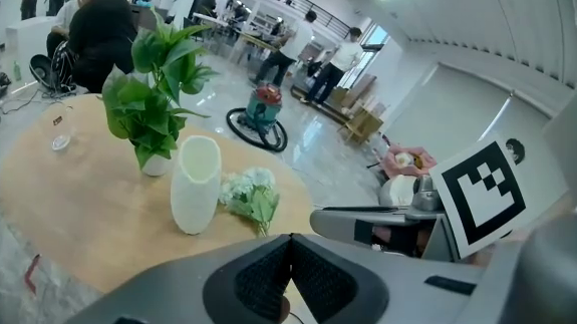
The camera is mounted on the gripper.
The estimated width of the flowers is 0.128 metres.
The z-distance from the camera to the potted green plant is 0.183 metres.
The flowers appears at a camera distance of 0.314 metres.
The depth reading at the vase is 0.161 metres.
